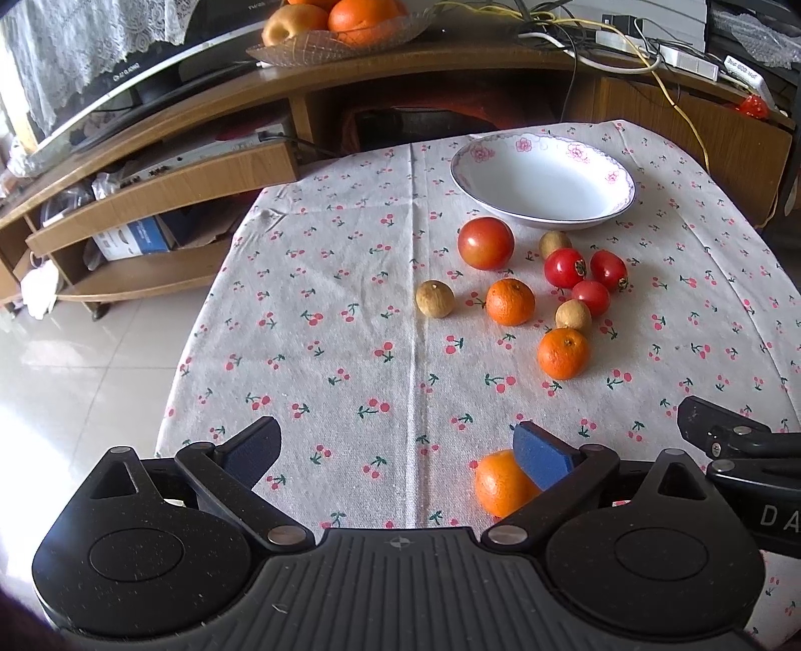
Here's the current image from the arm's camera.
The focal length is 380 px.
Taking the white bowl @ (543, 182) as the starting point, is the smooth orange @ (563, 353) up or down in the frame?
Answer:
Down
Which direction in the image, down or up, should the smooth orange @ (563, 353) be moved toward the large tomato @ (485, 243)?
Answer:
Up
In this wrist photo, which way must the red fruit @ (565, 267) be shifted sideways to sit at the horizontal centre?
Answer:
Left
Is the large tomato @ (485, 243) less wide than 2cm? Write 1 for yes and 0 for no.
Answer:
0
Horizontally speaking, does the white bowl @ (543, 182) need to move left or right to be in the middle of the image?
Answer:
Left
